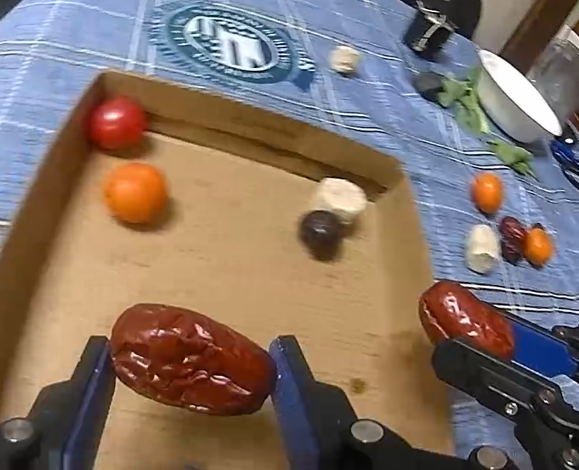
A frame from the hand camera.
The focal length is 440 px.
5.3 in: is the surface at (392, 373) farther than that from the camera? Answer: yes
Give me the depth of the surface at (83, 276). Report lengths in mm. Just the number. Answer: 180
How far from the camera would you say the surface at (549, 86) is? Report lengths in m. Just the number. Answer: 0.563
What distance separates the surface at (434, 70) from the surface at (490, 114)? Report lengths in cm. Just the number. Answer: 9.0
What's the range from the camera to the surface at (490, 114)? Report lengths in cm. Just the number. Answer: 49.9
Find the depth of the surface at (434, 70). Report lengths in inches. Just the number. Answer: 20.3
